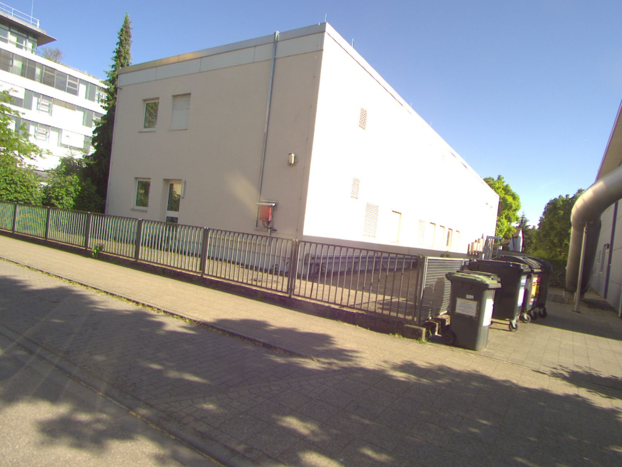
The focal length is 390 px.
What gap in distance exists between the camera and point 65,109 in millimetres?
49877

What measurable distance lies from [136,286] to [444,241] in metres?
23.8

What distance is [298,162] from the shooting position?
13.6 m

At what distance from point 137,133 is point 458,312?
59.4 ft

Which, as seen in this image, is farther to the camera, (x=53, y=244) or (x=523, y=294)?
(x=53, y=244)

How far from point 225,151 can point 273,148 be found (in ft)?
8.27

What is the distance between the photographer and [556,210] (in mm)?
35910

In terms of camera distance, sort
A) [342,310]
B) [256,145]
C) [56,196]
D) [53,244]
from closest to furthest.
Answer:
1. [342,310]
2. [53,244]
3. [256,145]
4. [56,196]

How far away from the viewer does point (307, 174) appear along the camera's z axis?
13373mm

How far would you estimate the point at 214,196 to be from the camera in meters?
15.9

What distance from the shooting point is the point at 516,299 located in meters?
7.18

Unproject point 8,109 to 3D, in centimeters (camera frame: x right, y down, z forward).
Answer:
(-3017, -1186, 4099)

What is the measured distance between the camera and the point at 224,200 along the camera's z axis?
51.1 feet

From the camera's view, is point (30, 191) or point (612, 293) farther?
point (30, 191)

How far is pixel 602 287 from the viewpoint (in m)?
19.0

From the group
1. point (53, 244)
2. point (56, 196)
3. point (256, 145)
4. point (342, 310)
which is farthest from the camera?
point (56, 196)

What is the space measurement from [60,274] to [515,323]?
30.3 ft

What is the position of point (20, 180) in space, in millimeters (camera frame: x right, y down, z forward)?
(-12571, -2190, 17625)

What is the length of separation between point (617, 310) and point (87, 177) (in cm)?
2745

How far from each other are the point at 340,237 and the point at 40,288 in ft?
33.4

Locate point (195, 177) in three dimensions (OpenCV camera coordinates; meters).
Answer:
(-4.83, -2.26, 16.67)

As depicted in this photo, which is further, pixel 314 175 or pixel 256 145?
pixel 256 145

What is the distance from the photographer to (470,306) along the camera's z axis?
5.57 m
